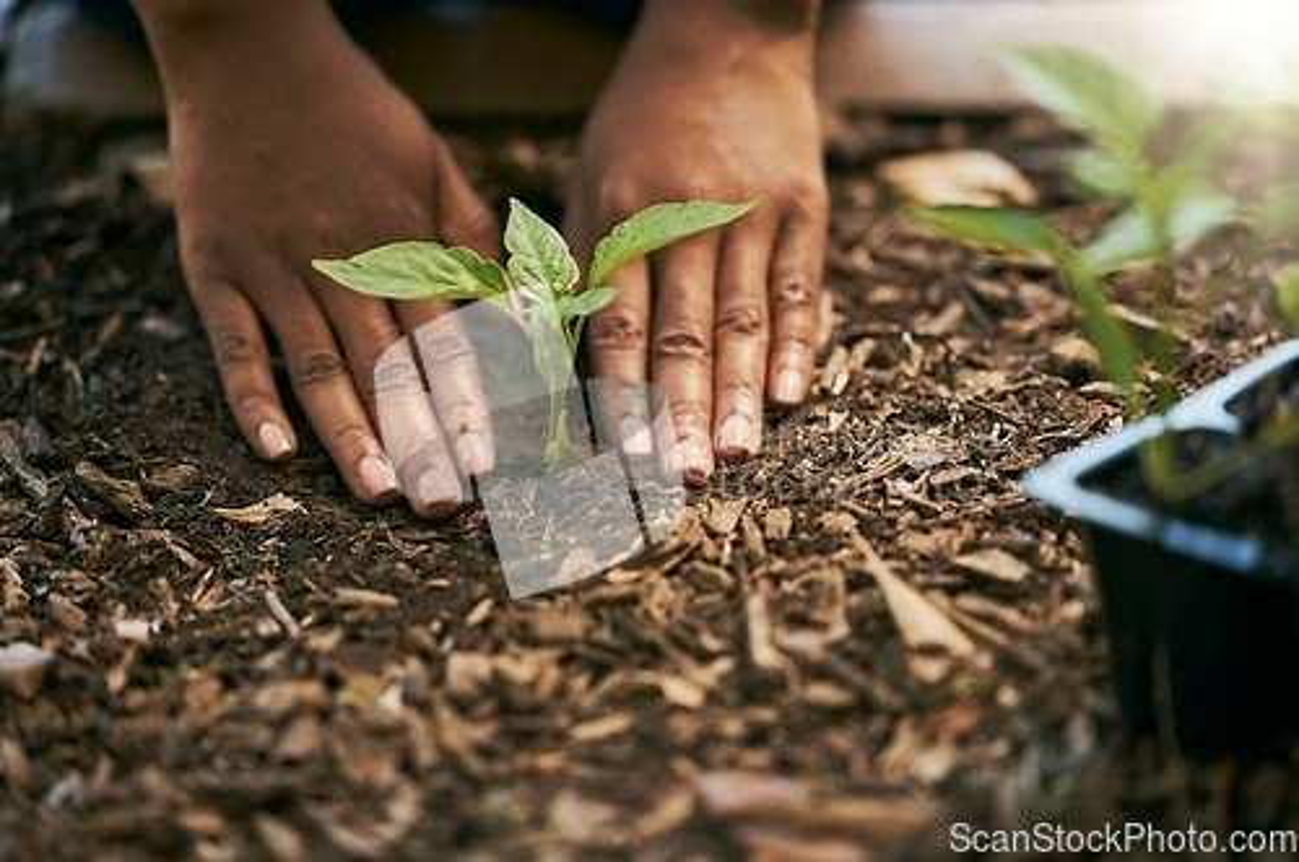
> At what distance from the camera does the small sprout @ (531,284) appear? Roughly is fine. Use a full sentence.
Measured from the camera, the small sprout @ (531,284) is 70 cm away.
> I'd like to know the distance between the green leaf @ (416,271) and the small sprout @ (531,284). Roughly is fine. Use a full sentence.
The green leaf @ (416,271) and the small sprout @ (531,284) sit about 4 cm from each other.
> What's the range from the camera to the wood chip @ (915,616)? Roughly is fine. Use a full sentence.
The wood chip @ (915,616) lies at roughly 65 cm from the camera.
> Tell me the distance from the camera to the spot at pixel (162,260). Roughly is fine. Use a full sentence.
The picture puts the spot at pixel (162,260) at a depth of 87 cm.
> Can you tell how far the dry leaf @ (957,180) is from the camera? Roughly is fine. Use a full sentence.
Seen from the camera, the dry leaf @ (957,180) lies at a depth of 91 cm.
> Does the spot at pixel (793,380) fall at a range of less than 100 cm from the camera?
yes
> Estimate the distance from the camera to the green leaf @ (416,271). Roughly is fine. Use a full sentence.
In camera coordinates, the green leaf @ (416,271) has a depth of 68 cm.
